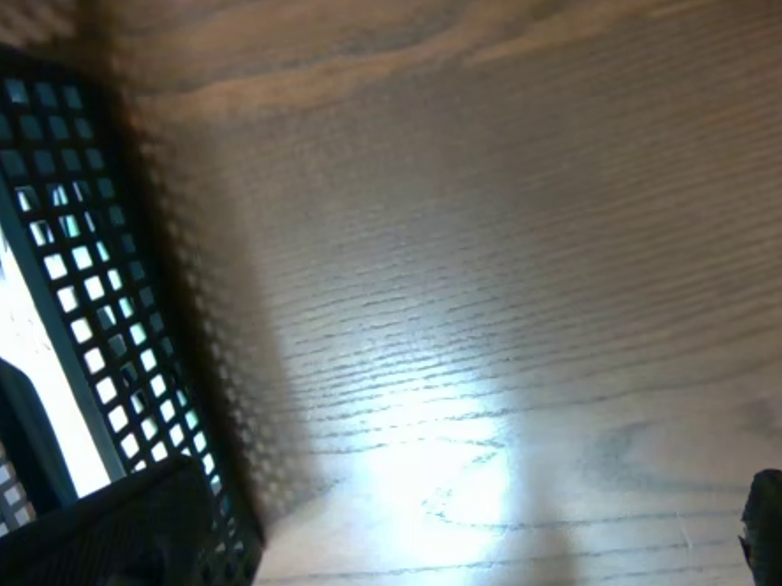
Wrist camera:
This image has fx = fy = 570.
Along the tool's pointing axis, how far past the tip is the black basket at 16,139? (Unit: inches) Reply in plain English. The approach depth from the fingertips to the black basket at 16,139 is about 4.8 inches.
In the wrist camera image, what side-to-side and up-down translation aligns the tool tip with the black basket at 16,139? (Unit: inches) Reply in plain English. In the plane perpendicular to the gripper's axis, the tool must move to align with the black basket at 16,139 by 6.1 inches left and 1.6 inches up.
